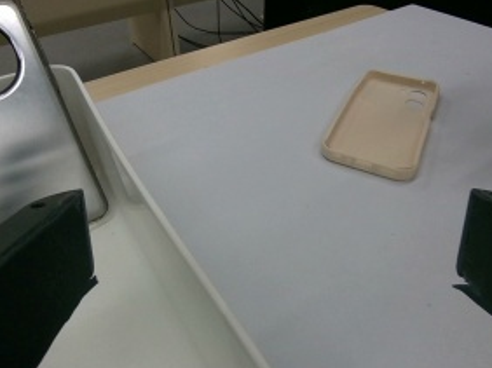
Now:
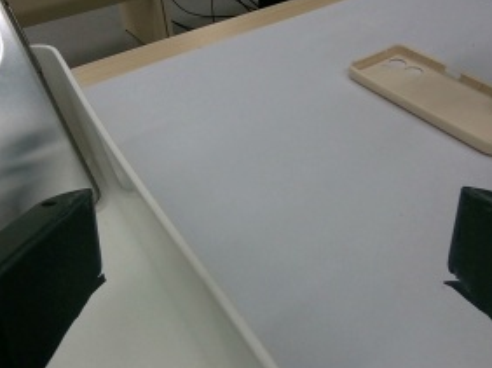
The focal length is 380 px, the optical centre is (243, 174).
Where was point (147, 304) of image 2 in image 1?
[150, 311]
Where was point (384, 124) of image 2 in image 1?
[380, 147]
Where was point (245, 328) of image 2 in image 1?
[242, 332]
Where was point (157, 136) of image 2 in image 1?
[164, 152]
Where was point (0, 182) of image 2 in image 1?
[16, 191]
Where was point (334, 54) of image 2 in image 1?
[334, 78]
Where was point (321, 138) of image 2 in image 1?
[320, 158]
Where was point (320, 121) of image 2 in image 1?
[319, 142]
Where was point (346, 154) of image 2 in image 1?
[342, 174]
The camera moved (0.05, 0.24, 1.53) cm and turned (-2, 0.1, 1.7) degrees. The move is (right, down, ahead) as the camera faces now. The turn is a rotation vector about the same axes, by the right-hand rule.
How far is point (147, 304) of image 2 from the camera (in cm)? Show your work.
In image 1: (150, 311)
Lens distortion: small
Corrected for the turn = (150, 311) rotated by (2, -0.1, -1.7) degrees = (154, 299)
Disparity in x = 154 - 147 = 7 px, too small to triangulate
Estimated depth: about 21.3 cm
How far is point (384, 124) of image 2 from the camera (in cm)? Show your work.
In image 1: (380, 147)
Lens distortion: small
Corrected for the turn = (380, 147) rotated by (2, -0.1, -1.7) degrees = (379, 130)
Disparity in y = 130 - 124 = 6 px, too small to triangulate
Estimated depth: about 32.9 cm
